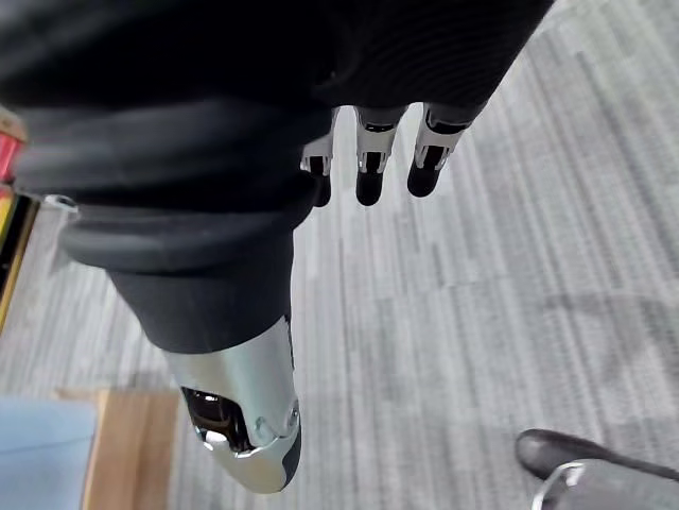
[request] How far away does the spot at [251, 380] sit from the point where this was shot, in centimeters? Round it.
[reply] 7
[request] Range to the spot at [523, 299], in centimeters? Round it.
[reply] 54
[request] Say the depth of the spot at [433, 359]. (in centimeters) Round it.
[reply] 59
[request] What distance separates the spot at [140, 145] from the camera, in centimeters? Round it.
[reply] 5
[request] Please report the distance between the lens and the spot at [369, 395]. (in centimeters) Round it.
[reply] 64
